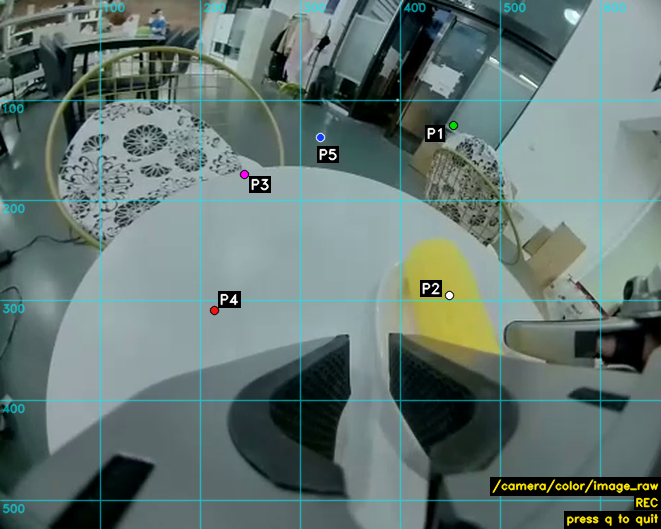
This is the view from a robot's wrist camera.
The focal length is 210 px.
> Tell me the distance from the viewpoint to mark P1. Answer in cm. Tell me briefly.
Approximately 243.2 cm.
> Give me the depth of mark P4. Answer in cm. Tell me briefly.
Maybe 12.8 cm.
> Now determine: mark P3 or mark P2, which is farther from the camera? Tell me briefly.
mark P3
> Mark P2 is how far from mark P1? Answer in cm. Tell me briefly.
Close to 366.0 cm.
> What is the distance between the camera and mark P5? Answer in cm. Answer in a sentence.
The camera is 238.0 cm from mark P5.
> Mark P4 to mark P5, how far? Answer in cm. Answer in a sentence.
I'd say 278.7 cm.
